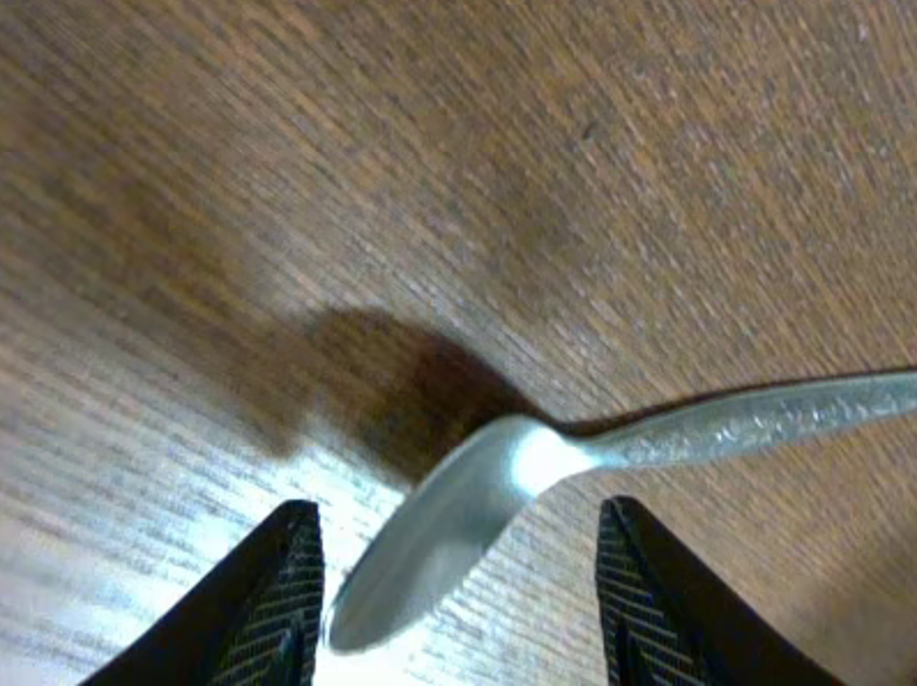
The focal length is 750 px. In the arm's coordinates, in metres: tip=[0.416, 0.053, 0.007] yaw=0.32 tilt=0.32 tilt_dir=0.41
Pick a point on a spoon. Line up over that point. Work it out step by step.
Spoon: at (517, 456)
Where the gripper would land: (425, 464)
Gap right in the picture ≈ 0.014 m
Gap up in the picture ≈ -0.002 m
Picture right, in the arm's axes = (cos(yaw), sin(yaw)) = (cos(0.32), sin(0.32)) = (0.949, 0.315)
Picture up, in the arm's axes = (-sin(yaw), cos(yaw)) = (-0.315, 0.949)
Move = gap right × picture right + gap up × picture up = 0.014 × (0.949, 0.315) + (-0.002) × (-0.315, 0.949) = (0.014, 0.003) m
Target = tip + move = (0.416, 0.053) + (0.014, 0.003) = (0.430, 0.056) m
Length of the move = √(0.014² + 0.003²) = 0.014 m
Already lined up (within 0.02 m)? 0.014 < 0.02, so yes
